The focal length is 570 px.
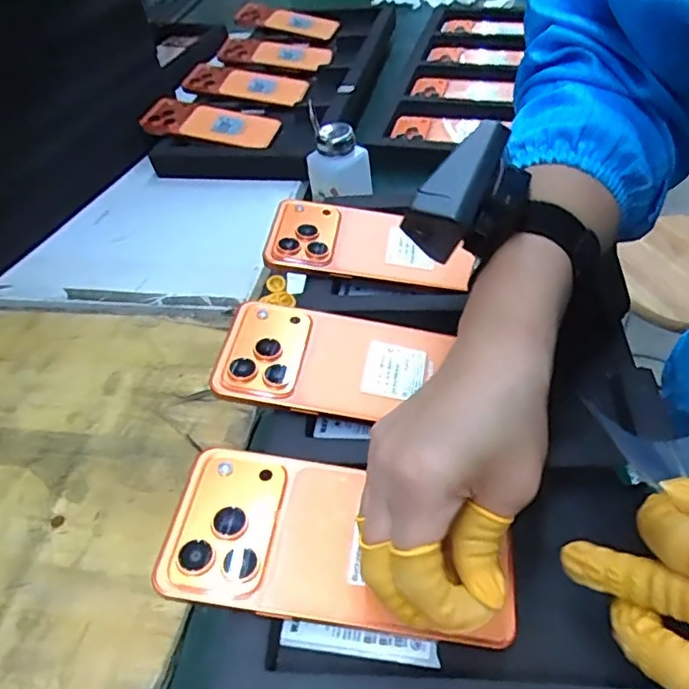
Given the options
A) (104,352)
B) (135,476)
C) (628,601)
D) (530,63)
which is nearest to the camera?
(628,601)

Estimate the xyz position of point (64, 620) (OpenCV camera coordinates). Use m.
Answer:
(-0.189, 0.188, 0.397)

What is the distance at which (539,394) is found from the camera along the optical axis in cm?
23.6

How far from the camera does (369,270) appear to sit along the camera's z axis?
0.43 meters

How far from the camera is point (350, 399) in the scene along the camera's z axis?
342 mm

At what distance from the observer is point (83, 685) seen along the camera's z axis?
14.43 inches

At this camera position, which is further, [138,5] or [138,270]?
[138,5]

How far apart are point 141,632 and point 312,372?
210mm

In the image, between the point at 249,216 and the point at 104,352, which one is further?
the point at 249,216

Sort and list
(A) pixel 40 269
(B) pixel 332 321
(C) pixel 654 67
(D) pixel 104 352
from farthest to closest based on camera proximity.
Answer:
(A) pixel 40 269, (D) pixel 104 352, (B) pixel 332 321, (C) pixel 654 67

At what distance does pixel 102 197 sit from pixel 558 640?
69.1cm

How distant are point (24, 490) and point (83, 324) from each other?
0.618ft

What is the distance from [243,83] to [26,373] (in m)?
0.52

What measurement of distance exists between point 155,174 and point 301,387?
1.797 feet

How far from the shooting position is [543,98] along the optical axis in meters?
0.31

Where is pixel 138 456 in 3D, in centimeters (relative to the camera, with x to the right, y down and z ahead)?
(-17.0, 9.3, 48.3)

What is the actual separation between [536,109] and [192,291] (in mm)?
405

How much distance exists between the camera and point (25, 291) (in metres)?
0.63

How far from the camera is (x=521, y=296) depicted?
25.9 cm

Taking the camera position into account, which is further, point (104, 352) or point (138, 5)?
point (138, 5)

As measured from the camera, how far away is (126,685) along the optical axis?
0.36 m

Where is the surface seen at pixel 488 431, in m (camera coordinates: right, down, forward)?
(0.058, 0.035, 0.226)

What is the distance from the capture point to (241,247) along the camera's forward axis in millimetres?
652
